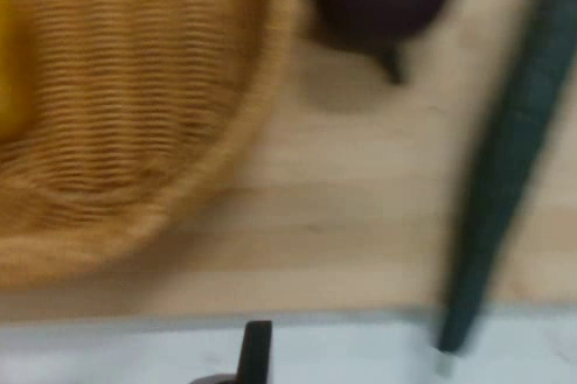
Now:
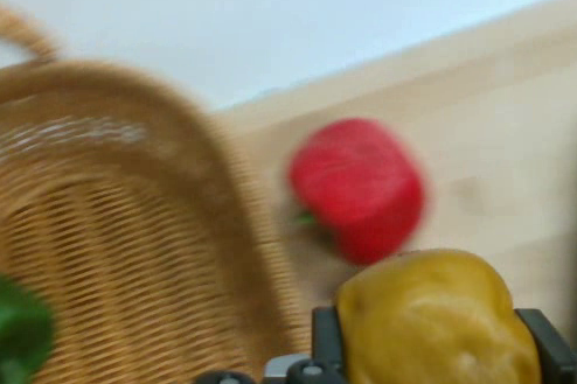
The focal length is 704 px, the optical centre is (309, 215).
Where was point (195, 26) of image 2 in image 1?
out of view
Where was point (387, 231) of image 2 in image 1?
out of view
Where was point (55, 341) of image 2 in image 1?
out of view
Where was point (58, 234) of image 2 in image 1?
out of view
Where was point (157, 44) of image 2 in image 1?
out of view
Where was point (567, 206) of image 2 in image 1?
out of view
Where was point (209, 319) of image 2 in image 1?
out of view
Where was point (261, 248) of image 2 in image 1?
out of view
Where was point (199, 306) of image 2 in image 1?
out of view
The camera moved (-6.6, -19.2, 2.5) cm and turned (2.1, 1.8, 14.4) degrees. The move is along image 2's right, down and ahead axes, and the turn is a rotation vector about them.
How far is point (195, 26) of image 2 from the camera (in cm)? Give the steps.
Same point in image 1: out of view, so can't triangulate
Depth ≈ 45.6 cm
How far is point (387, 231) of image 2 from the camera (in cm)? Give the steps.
Same point in image 1: out of view, so can't triangulate
Depth ≈ 37.8 cm
